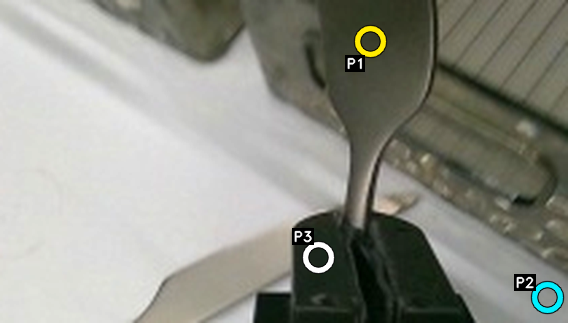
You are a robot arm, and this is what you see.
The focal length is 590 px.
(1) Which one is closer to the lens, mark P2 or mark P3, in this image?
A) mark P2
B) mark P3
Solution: B
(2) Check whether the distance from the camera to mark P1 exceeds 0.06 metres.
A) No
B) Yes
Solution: B
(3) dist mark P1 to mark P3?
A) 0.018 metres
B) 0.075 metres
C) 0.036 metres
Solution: C
